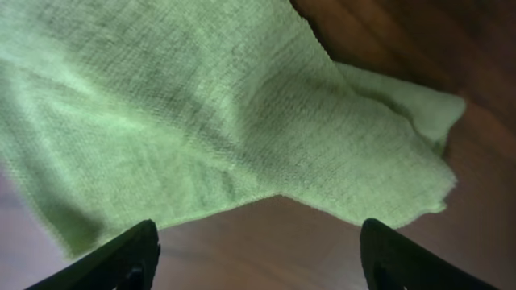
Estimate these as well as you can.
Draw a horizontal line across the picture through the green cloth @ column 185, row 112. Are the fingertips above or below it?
below
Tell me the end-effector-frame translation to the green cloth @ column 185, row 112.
left by 4.4 centimeters, up by 2.1 centimeters, forward by 8.4 centimeters
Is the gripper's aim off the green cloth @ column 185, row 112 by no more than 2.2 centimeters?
no
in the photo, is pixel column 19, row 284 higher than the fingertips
no
